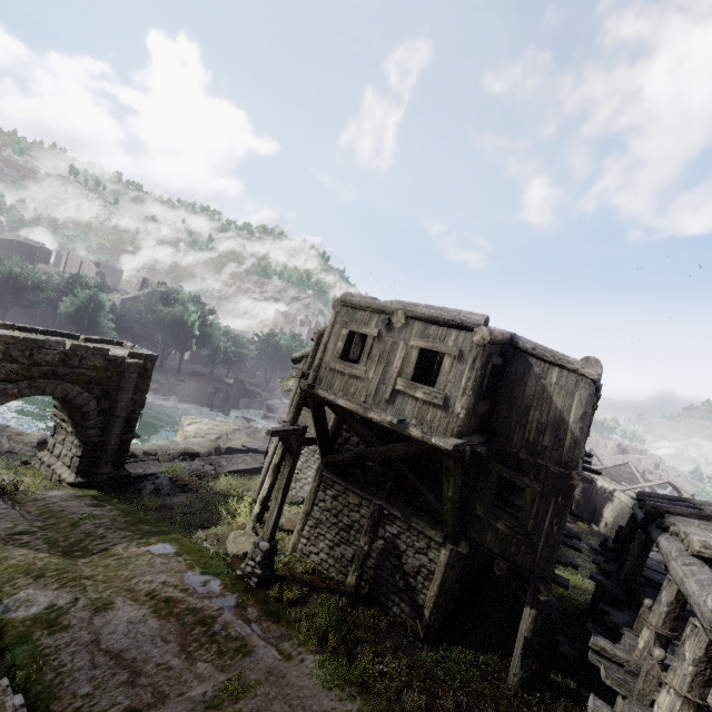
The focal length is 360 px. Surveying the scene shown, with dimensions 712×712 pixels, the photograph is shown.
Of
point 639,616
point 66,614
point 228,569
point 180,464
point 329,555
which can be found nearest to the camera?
point 66,614

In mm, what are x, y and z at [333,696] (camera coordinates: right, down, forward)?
(-459, 6866, 7168)

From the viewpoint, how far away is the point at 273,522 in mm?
10414

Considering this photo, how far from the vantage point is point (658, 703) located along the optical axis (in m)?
5.24

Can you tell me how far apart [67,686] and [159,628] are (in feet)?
5.82

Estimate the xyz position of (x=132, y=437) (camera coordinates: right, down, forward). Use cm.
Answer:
(-988, 362, 1577)

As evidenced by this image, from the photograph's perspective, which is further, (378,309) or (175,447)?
(175,447)

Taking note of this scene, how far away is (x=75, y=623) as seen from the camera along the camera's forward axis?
24.2 feet

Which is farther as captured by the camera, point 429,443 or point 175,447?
point 175,447

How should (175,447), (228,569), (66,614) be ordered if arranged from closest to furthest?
(66,614)
(228,569)
(175,447)

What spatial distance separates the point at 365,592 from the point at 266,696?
4.60 metres

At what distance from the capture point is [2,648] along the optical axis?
22.3 feet

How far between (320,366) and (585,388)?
7.12m

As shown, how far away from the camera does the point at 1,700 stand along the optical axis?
5.23 metres

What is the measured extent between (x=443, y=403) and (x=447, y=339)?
1583 mm

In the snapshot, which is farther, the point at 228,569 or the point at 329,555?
the point at 329,555

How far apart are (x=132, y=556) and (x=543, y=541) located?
11.1 meters

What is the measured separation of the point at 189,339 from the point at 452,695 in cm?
5310

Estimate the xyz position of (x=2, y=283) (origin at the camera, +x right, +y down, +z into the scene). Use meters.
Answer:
(-37.80, -7.80, 38.09)

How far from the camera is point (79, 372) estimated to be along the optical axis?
13.5 m

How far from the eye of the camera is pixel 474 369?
8297 mm

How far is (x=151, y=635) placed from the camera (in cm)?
754

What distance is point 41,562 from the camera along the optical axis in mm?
9000
